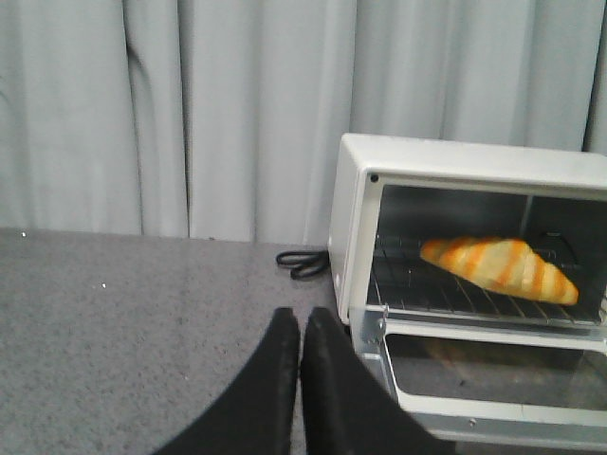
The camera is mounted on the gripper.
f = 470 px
I'm curious how wide the golden-orange croissant is. Approximately 5.5 cm.
